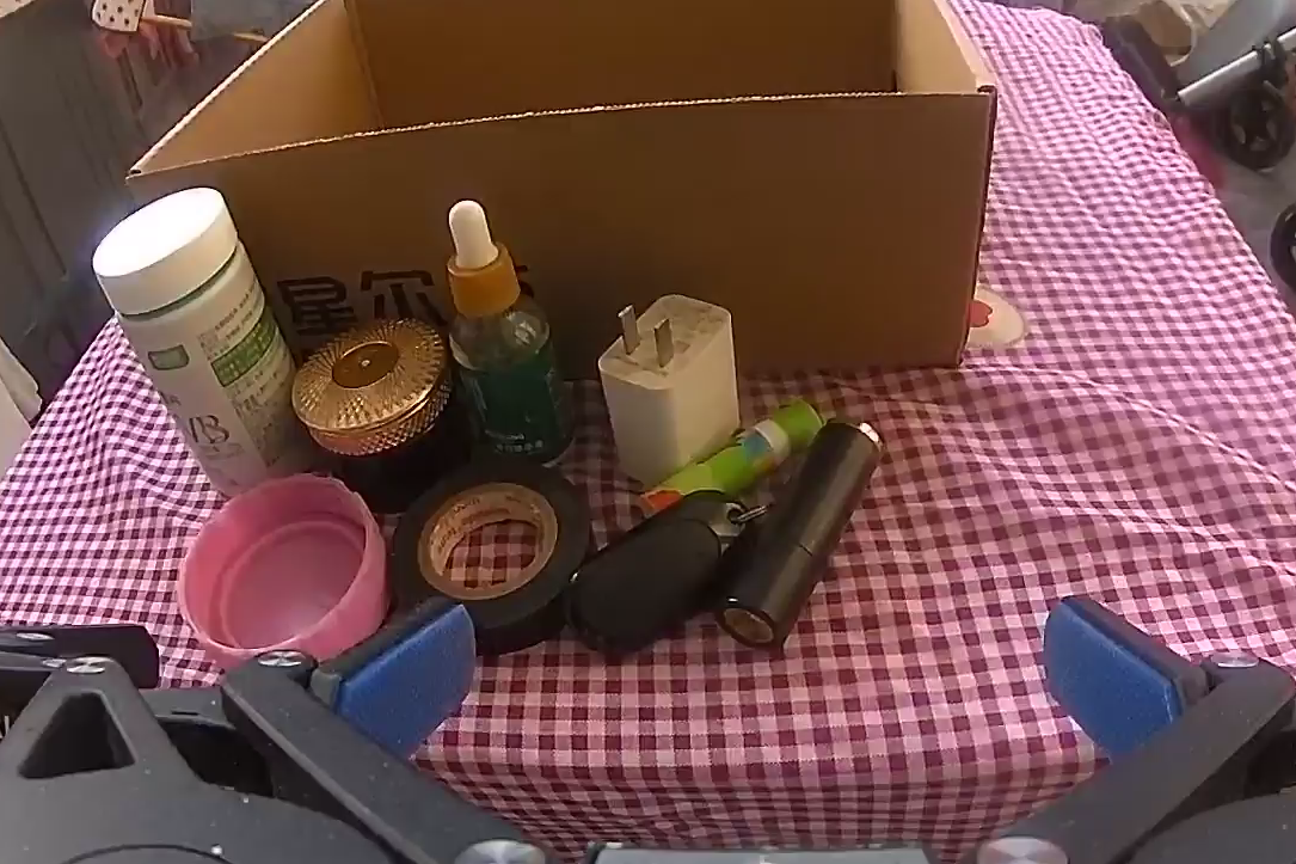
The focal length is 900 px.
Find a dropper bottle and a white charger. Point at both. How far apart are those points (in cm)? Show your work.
Dropper bottle: at (501, 335), depth ≈ 25.1 cm
White charger: at (665, 372), depth ≈ 25.1 cm
Gap across the image ≈ 5.0 cm
Depth gap = 25.1 - 25.1 = 0.0 cm
Distance = √(gap across the image² + depth gap²) = √(5.0² + 0.0²) = 5.0 cm
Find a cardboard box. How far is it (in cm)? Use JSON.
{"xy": [759, 124], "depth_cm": 24.5}
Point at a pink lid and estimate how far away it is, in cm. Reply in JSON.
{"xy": [288, 567], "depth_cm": 24.9}
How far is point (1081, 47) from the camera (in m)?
0.53
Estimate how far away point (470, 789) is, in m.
0.21
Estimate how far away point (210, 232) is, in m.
0.23
